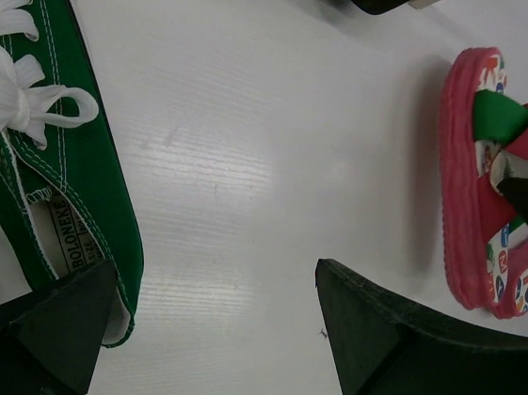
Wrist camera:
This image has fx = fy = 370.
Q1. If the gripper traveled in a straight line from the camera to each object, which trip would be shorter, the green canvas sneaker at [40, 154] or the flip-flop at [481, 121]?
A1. the green canvas sneaker

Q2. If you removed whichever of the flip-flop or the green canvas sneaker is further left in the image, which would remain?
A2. the flip-flop

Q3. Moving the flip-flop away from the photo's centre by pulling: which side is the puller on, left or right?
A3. right

